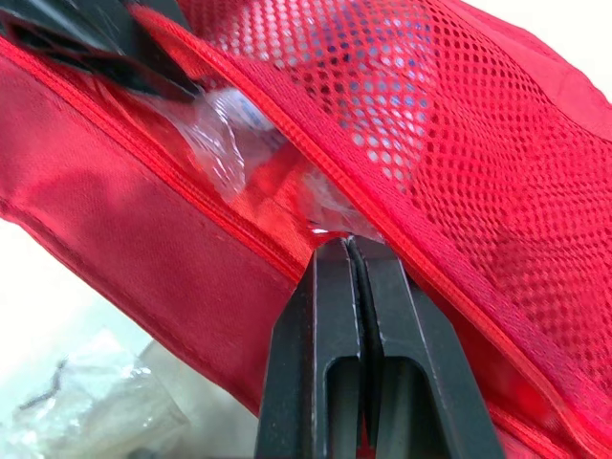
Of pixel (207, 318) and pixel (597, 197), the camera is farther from pixel (597, 197).
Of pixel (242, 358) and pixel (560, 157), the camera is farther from pixel (560, 157).
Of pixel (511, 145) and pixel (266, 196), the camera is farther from pixel (511, 145).
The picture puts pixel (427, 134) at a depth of 110 millimetres.
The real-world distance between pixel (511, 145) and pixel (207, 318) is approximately 115 millimetres.
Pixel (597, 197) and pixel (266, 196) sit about 113 millimetres from each other.
